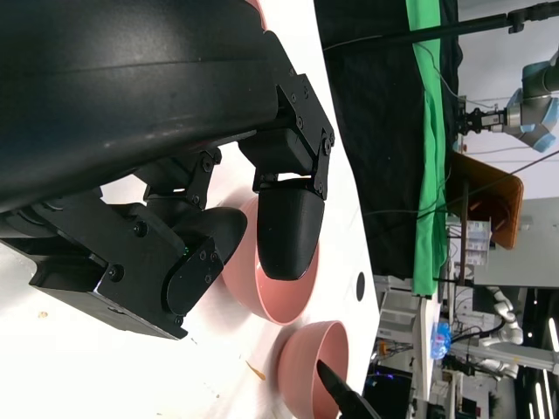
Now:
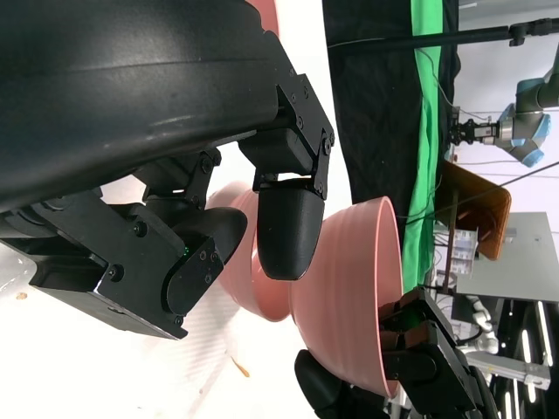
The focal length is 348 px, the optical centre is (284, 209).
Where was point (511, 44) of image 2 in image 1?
[510, 31]
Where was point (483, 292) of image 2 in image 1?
[503, 283]
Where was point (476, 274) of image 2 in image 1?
[492, 264]
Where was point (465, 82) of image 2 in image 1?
[468, 71]
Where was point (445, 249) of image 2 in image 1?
[459, 241]
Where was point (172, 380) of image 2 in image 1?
[189, 386]
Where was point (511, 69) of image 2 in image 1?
[515, 54]
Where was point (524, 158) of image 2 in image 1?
[535, 143]
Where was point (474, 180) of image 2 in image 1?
[484, 169]
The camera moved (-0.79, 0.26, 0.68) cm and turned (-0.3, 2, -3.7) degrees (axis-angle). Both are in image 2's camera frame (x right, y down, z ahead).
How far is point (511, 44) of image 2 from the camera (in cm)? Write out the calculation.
Match in image 1: (510, 31)
Lens distortion: small
With the camera's turn undone = (510, 31) rotated by (0.3, -2, 3.7) degrees = (504, 47)
Parallax in x = 504 − 511 = -7 px, too small to triangulate
Depth ≈ 64.2 cm
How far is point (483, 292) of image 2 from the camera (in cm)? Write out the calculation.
Match in image 1: (503, 283)
Lens distortion: small
With the camera's turn undone = (503, 283) rotated by (0.3, -2, 3.7) degrees = (481, 293)
Parallax in x = 481 − 483 = -2 px, too small to triangulate
Depth ≈ 130.5 cm
